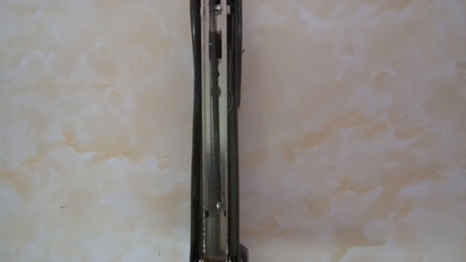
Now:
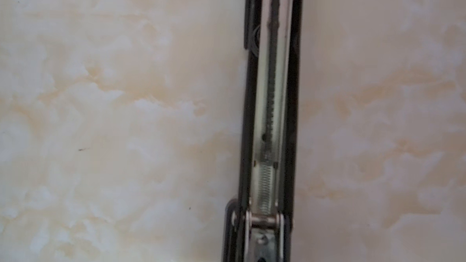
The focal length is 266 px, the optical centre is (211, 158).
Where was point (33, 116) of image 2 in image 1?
[19, 179]
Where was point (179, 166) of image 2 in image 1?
[148, 216]
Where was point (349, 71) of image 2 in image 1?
[292, 119]
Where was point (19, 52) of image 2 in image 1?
[5, 124]
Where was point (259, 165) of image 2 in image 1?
[211, 215]
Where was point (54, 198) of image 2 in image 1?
[41, 252]
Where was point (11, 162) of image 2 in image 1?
[2, 222]
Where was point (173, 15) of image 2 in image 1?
[135, 82]
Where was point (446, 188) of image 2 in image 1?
[387, 221]
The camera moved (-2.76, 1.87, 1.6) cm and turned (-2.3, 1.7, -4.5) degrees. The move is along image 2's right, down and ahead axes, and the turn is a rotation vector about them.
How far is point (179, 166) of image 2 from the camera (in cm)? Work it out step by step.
Match in image 1: (148, 216)
Lens distortion: small
With the camera's turn undone = (148, 216) rotated by (2.3, -1.7, 4.5) degrees = (136, 200)
Shift in x = 136 - 179 = -43 px
Pixels from centre = 136 - 211 = -75 px
Depth = (focal length · move right - pixels from centre · move ahead) / shift = (266 · (-2.76) - (-75) · 1.6) / (-43) = (-734.16 - (-120)) / (-43) = -614.16 / (-43) = 14.3 cm
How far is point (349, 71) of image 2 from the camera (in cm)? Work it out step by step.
Match in image 1: (292, 119)
Lens distortion: small, but non-square pixels can throw off triangulation
Estimated depth ≈ 13.7 cm
